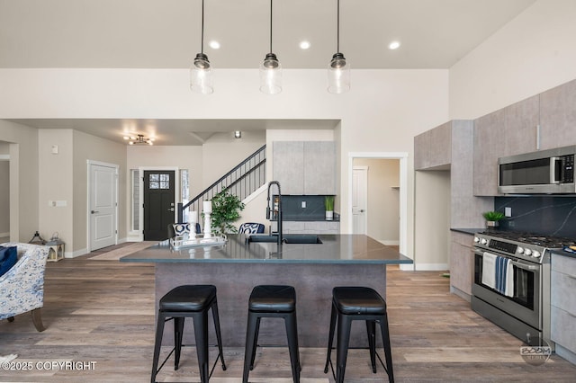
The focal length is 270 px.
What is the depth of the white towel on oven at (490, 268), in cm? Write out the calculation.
Edges: (489, 253), (488, 286)
Physical span: about 35.3 cm
Apparent span = sqrt((489 - 488)^2 + (286 - 253)^2) = 33 px
Distance from the camera = focal length * physical span / apparent span = 270 * 35.3 / 33 = 288.8 cm
